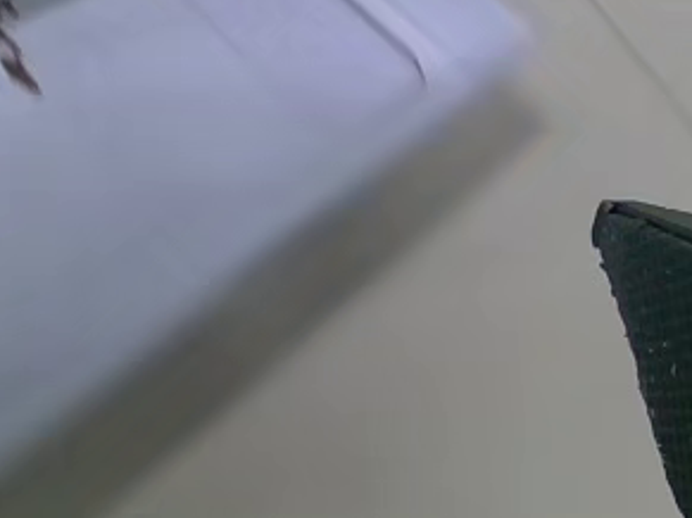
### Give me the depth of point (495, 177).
0.244 meters

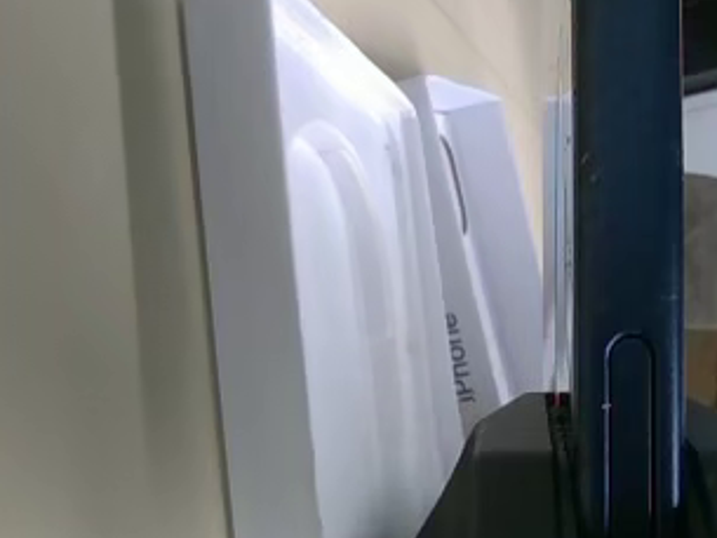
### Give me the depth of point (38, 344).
0.153 meters

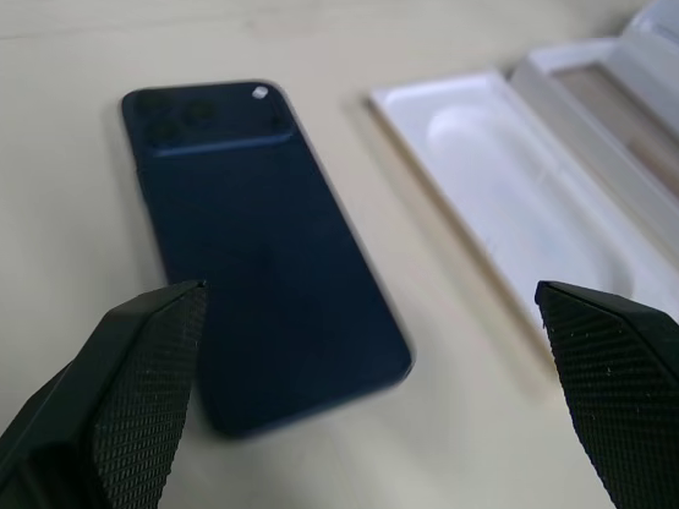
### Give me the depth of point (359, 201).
0.214 meters

